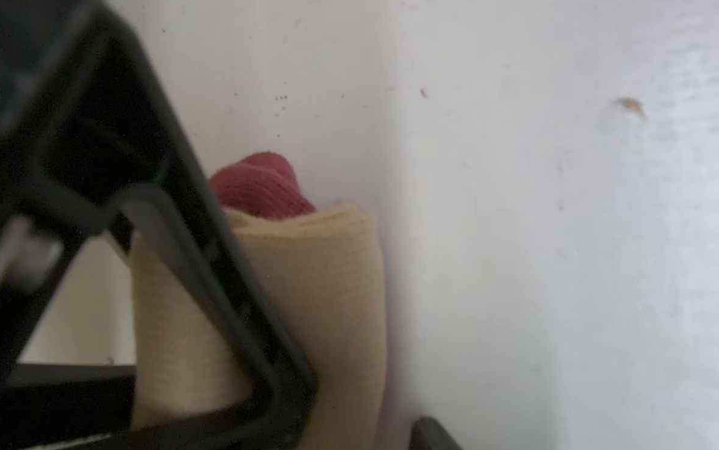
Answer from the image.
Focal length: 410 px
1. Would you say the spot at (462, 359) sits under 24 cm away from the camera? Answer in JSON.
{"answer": true}
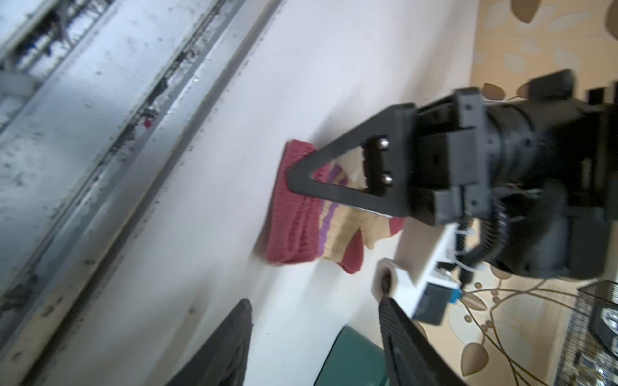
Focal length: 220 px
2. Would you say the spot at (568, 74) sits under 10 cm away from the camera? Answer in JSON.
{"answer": false}
